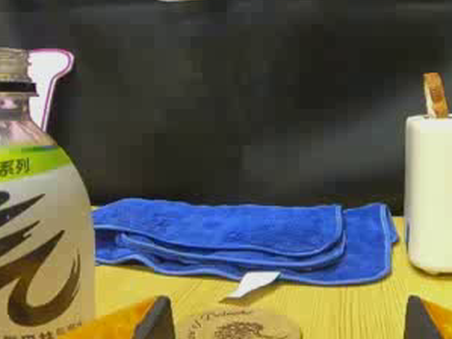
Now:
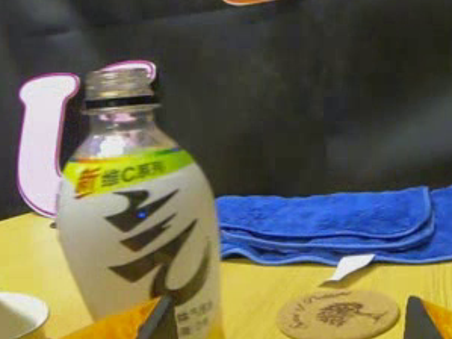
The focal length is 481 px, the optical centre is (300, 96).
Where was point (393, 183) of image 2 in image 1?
[305, 199]
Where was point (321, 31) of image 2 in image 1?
[247, 35]
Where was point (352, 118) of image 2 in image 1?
[267, 129]
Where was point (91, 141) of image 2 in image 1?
out of view
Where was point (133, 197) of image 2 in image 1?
out of view
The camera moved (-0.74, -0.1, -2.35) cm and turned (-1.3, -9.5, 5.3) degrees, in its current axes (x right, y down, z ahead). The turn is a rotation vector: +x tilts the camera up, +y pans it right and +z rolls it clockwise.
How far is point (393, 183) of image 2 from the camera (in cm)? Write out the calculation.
In image 1: (305, 199)
Lens distortion: too large to triangulate
Depth ≈ 68.0 cm
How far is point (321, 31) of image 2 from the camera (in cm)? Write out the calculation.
In image 1: (247, 35)
Lens distortion: too large to triangulate
Depth ≈ 68.3 cm
